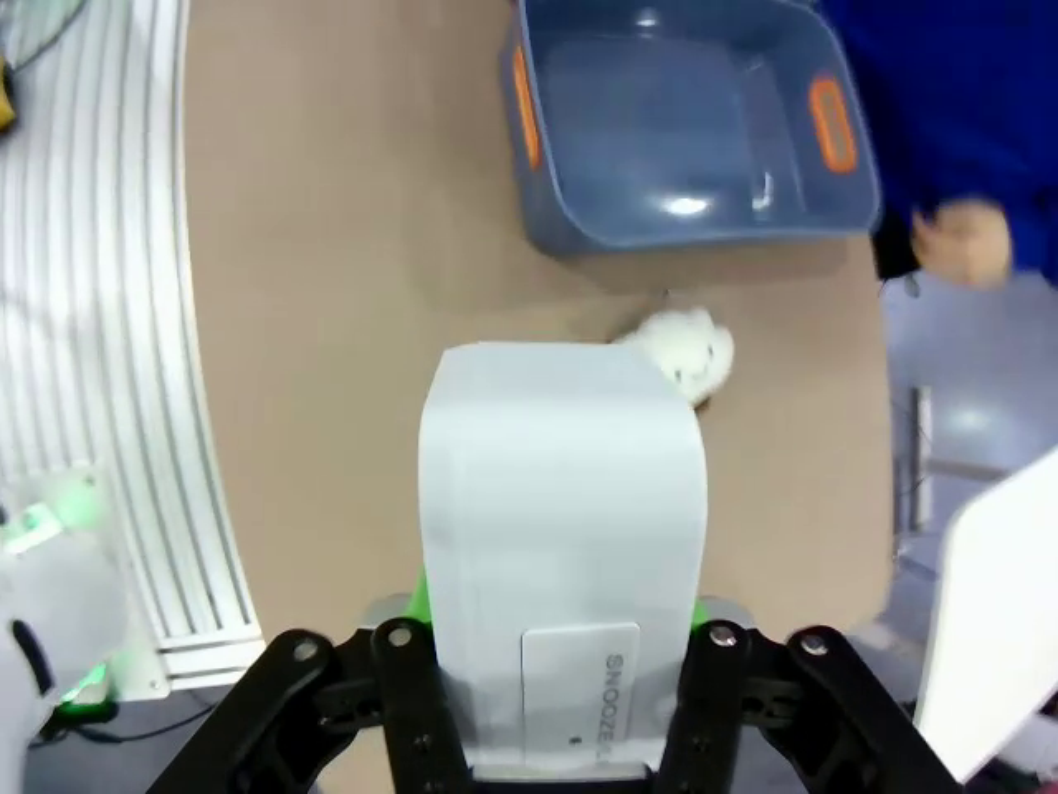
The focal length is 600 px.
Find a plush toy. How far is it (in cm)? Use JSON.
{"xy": [683, 348], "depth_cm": 38.9}
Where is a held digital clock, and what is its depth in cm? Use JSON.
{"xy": [564, 515], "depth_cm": 9.2}
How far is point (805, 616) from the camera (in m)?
0.442
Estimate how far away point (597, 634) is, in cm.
9.8
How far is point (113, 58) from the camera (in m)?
0.390
